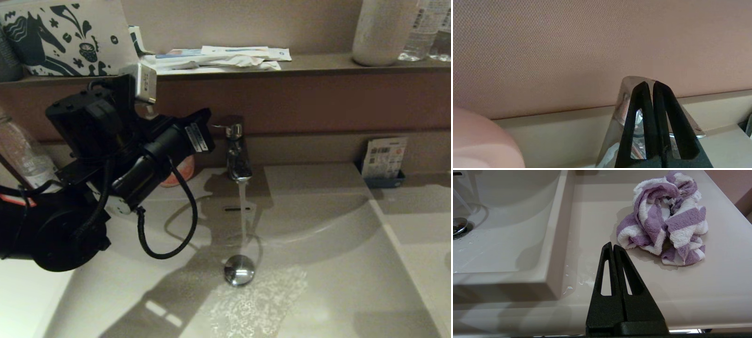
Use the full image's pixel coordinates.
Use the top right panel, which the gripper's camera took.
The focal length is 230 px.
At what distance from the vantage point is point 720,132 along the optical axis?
38.4cm

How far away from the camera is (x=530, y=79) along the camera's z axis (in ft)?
0.714

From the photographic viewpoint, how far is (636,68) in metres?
0.253

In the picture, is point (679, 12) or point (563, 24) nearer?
point (563, 24)

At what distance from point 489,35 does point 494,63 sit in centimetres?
2.5

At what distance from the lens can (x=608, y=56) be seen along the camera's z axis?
0.754ft

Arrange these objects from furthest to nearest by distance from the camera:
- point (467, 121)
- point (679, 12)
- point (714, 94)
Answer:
1. point (714, 94)
2. point (679, 12)
3. point (467, 121)

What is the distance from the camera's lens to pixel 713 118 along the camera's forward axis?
0.361 m

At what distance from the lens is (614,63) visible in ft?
0.779

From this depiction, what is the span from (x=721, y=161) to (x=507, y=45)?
1.081ft

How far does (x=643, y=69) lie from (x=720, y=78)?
0.143 m

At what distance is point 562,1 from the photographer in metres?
0.183

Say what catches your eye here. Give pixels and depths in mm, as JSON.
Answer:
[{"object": "pink soap bottle", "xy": [456, 160], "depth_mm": 138}, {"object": "faucet", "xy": [610, 154], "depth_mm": 233}]

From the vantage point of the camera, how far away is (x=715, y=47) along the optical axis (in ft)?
0.903

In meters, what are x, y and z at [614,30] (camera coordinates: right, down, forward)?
(0.012, -0.048, 0.214)

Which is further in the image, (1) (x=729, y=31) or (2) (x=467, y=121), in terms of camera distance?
(1) (x=729, y=31)

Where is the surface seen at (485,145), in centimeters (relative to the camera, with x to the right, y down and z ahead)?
(-7.4, 4.0, 15.5)

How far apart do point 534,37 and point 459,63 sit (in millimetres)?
58
